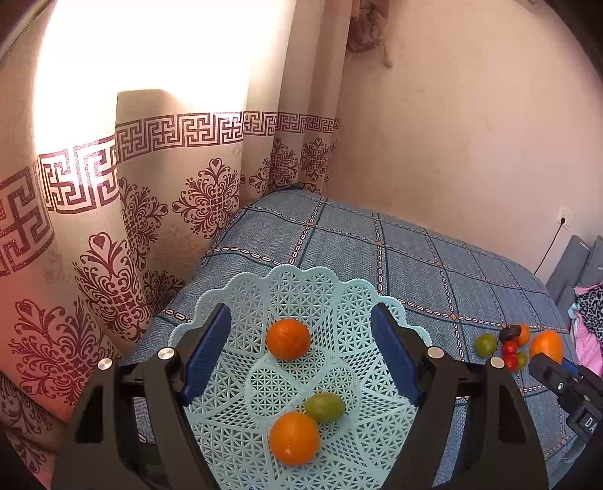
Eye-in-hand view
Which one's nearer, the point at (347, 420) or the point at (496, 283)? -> point at (347, 420)
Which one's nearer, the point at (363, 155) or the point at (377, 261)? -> point at (377, 261)
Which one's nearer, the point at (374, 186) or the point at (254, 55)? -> point at (254, 55)
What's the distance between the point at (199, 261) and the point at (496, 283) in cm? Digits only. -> 57.1
